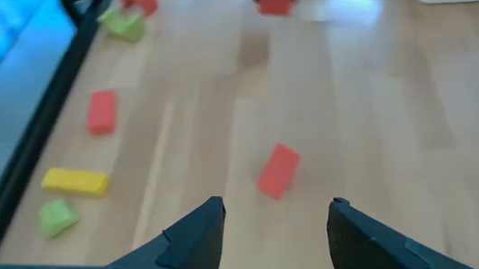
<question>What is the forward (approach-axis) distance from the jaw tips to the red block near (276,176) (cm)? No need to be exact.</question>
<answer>About 21 cm.</answer>
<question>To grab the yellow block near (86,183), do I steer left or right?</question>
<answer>I'd say left.</answer>
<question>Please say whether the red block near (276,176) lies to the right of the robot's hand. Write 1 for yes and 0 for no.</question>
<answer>1</answer>
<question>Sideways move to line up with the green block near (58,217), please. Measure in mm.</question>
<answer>My estimate is 216 mm left.</answer>
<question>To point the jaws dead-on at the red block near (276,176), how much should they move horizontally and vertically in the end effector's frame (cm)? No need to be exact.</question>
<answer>Move the gripper 2 cm right and 8 cm down.</answer>
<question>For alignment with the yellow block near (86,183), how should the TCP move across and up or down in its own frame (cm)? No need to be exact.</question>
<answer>It's 20 cm left and 8 cm down.</answer>
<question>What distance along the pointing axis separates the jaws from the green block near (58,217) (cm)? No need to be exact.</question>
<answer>Estimated 18 cm.</answer>
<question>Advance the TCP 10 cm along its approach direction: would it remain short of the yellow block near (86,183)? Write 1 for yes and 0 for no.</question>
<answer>1</answer>
